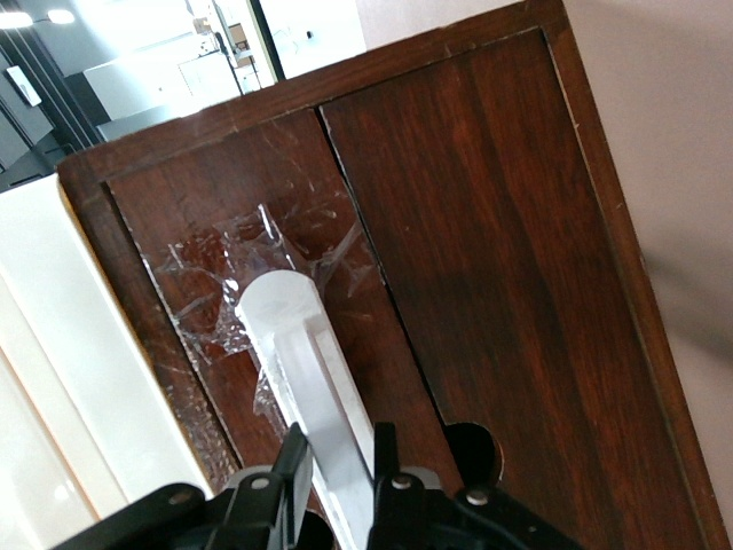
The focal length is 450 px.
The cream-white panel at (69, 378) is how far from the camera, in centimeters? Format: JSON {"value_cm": 16.1}
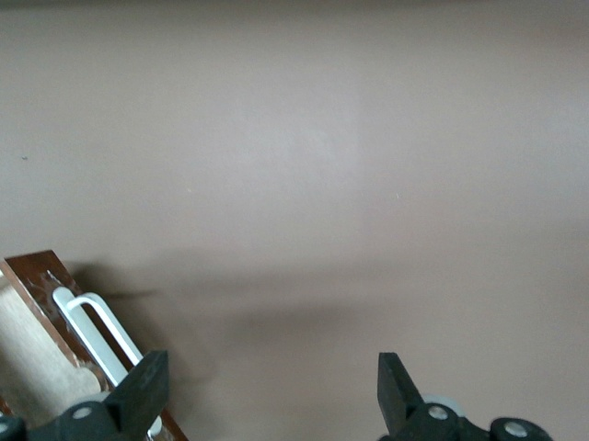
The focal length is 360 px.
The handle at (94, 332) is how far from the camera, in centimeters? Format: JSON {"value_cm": 42.3}
